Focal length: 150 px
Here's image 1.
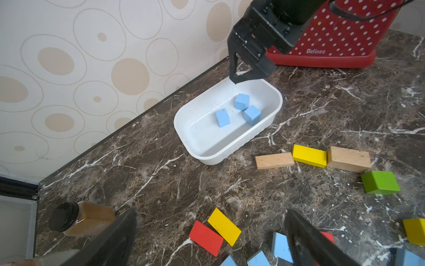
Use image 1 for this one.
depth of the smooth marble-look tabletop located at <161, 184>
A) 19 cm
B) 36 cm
B) 36 cm
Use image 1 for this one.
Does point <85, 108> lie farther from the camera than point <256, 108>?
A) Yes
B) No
A) Yes
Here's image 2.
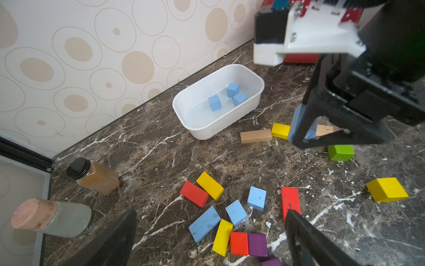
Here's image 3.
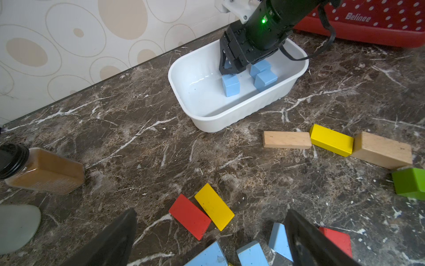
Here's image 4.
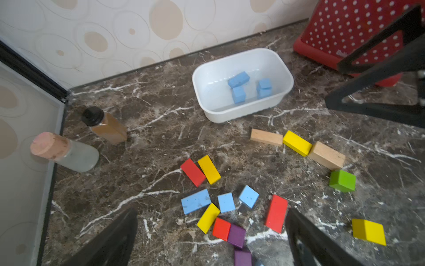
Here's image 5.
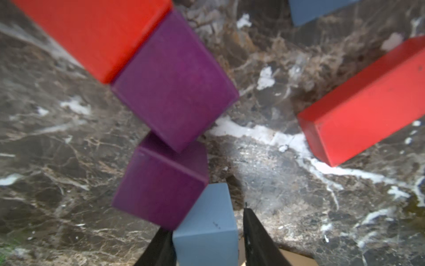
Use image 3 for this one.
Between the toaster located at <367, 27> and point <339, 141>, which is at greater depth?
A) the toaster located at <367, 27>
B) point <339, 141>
A) the toaster located at <367, 27>
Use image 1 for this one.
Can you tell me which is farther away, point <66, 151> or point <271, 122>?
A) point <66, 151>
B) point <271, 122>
A) point <66, 151>
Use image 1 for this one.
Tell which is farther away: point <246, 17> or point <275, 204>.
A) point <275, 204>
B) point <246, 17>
A) point <275, 204>
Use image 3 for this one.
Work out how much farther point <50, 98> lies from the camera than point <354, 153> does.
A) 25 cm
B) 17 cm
B) 17 cm
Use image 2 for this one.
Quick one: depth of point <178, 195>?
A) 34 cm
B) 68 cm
A) 34 cm
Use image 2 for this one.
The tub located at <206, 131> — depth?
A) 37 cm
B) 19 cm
A) 37 cm
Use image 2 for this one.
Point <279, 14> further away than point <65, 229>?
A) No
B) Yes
A) No
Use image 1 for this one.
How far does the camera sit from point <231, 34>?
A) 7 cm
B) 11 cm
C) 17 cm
C) 17 cm
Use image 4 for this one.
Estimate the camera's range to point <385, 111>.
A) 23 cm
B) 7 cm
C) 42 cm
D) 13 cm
D) 13 cm
